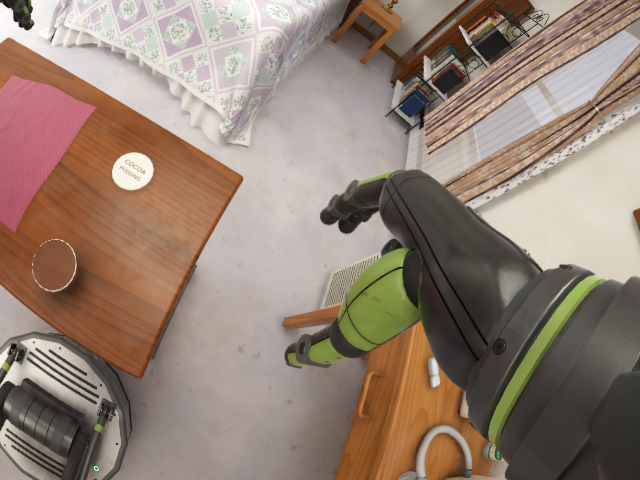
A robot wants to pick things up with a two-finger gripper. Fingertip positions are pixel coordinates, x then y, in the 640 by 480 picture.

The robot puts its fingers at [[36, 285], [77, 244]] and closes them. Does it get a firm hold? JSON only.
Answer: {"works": true}

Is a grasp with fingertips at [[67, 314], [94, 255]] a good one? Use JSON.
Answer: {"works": false, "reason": "slips"}

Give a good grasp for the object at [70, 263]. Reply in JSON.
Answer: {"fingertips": [[44, 297], [77, 244]]}

